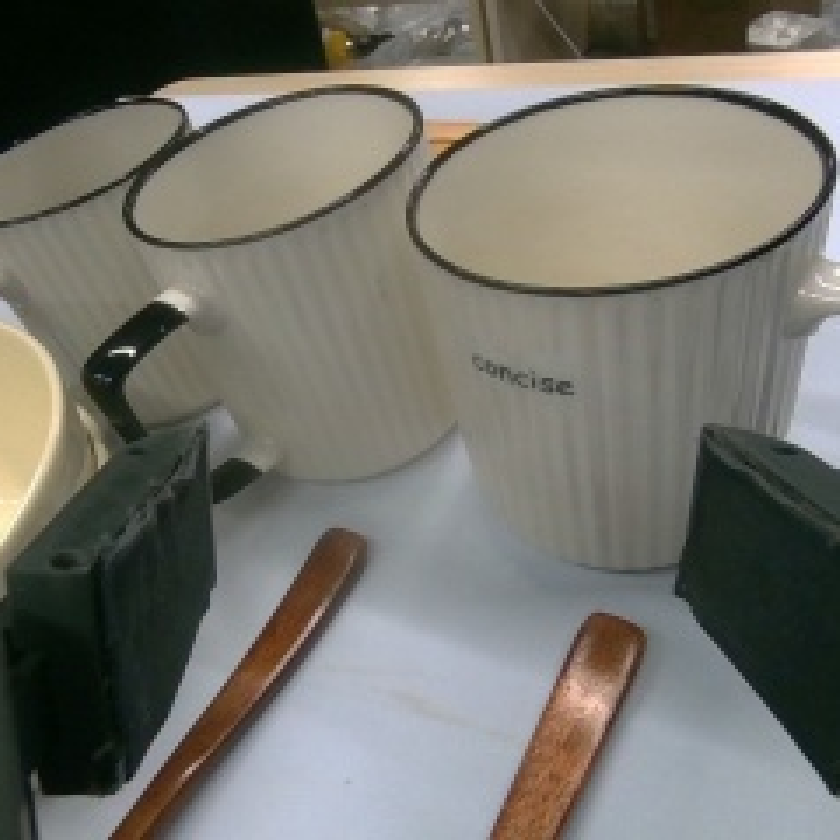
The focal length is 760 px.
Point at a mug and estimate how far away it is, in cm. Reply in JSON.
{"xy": [239, 243], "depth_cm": 18.2}
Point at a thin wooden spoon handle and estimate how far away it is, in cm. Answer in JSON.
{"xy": [607, 656], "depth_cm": 18.2}
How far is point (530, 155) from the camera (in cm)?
20.1
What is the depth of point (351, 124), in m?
0.238
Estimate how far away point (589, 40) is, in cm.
204.4
